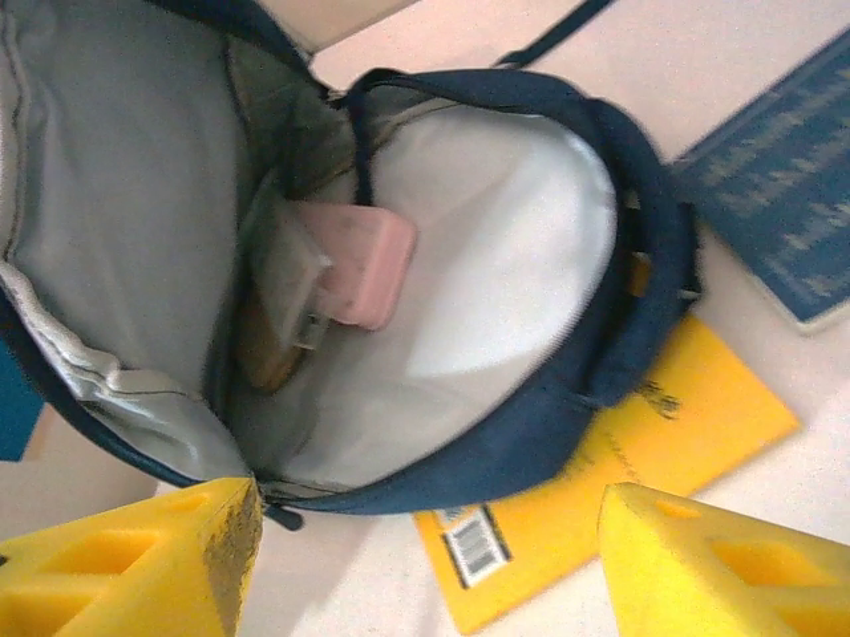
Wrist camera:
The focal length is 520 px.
Query: For alignment with the blue book at (784,226), what lateral step should the arm take?
A. left: 17.5 cm
B. right: 17.5 cm
Result: B.
Query: Distance the end effector must still advance to come level with the pink block at (360,266)?
A. 6.5 cm
B. 26.5 cm
C. 16.5 cm
D. 10.3 cm
Result: B.
Query: is the pink block at (360,266) more right than the gripper fingers
A. No
B. Yes
Result: A.
Query: how far in front of the tool tip is the blue book at (784,226), along the approach
A. 9.0 cm
B. 18.1 cm
Result: B.
